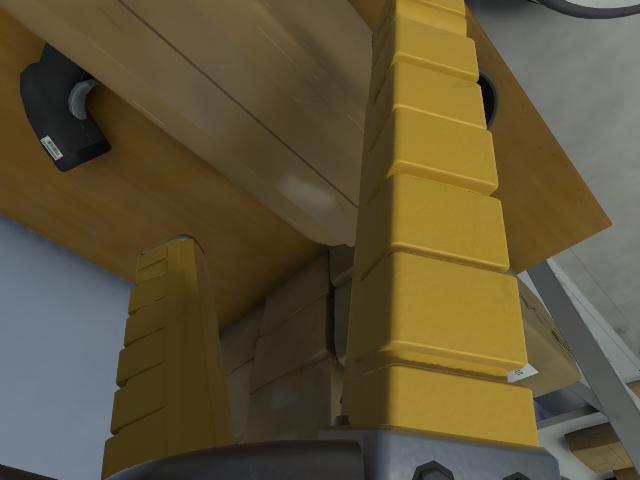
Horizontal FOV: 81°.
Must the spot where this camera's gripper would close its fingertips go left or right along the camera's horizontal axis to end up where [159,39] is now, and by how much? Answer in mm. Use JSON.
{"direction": "left", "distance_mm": 59}

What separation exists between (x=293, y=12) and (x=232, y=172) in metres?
0.065

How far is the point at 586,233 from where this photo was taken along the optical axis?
19.68 inches

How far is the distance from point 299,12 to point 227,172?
0.228ft

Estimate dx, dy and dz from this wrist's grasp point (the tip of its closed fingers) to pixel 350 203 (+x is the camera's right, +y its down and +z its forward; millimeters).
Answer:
(7, -7, 21)

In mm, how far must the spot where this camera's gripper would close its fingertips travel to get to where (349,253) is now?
313

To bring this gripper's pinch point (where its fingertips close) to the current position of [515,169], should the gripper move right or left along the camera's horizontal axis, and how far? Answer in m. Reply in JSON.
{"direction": "right", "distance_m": 0.222}

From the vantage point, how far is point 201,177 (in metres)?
0.460

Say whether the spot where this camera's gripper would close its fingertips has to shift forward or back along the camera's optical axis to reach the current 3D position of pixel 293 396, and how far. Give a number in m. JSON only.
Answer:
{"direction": "forward", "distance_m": 0.257}

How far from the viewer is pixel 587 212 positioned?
478 mm

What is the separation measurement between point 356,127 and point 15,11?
0.116 m

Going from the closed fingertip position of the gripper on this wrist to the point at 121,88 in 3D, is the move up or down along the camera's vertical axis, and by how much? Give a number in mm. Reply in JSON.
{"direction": "up", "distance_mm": 45}

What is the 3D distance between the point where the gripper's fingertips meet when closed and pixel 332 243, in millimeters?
40

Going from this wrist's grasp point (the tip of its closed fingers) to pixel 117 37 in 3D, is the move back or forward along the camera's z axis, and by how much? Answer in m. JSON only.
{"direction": "back", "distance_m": 0.018}

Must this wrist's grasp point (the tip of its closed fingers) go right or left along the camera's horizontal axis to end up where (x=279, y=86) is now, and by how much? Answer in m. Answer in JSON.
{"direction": "left", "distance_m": 0.021}

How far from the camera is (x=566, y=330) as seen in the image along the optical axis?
0.745 meters

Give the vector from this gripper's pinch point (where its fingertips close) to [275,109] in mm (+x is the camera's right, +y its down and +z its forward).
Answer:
(-23, -38, -4)

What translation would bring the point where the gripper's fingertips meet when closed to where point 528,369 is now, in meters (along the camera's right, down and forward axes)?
(0.200, 0.137, 0.233)

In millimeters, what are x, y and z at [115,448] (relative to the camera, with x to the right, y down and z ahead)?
(-45, 46, 83)

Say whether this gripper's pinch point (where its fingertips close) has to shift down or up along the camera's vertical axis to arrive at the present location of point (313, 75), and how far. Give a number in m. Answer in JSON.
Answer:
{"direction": "up", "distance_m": 0.047}
